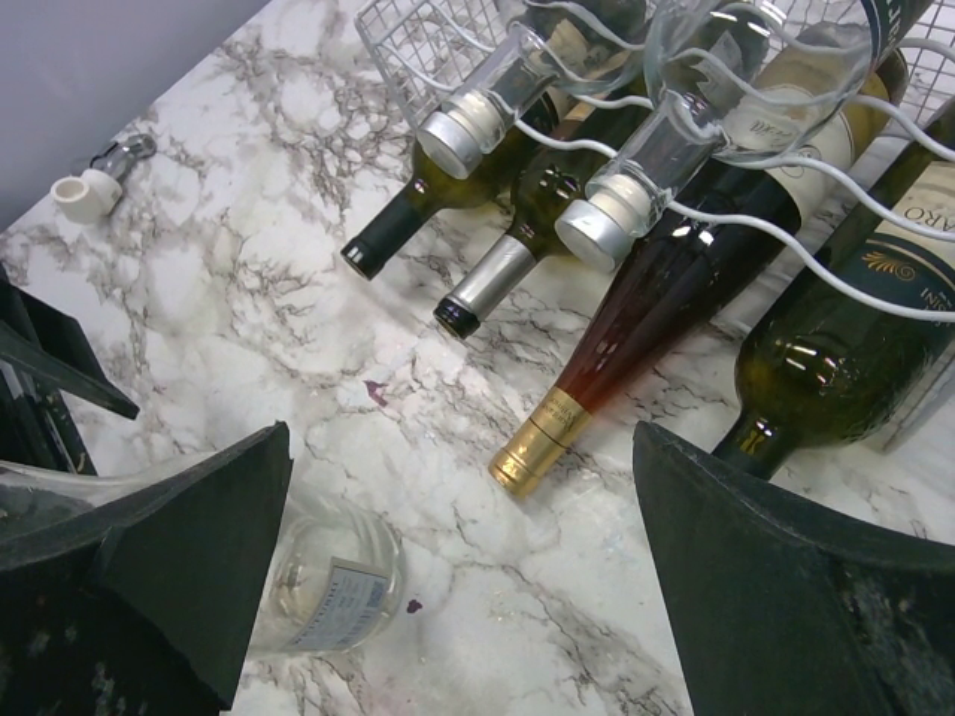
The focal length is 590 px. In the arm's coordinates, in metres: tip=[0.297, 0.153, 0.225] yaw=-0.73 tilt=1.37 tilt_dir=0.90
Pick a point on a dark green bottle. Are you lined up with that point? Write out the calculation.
Dark green bottle: pixel (827, 366)
Where the gripper would land if lowered straight down: (576, 566)
Error right in the picture ≈ 0.132 m
Error up in the picture ≈ 0.070 m
Picture right, in the arm's axes = (cos(yaw), sin(yaw)) = (cos(-0.73), sin(-0.73)) = (0.745, -0.667)
Picture up, in the arm's axes = (-sin(yaw), cos(yaw)) = (0.667, 0.745)
Move = error right × picture right + error up × picture up = 0.132 × (0.745, -0.667) + 0.070 × (0.667, 0.745) = (0.145, -0.036) m
Goal = tip + move = (0.297, 0.153) + (0.145, -0.036) = (0.442, 0.117) m
Length of the move = √(0.145² + (-0.036)²) = 0.149 m
Lined up (within 0.02 m)? 0.149 ≥ 0.02, so no
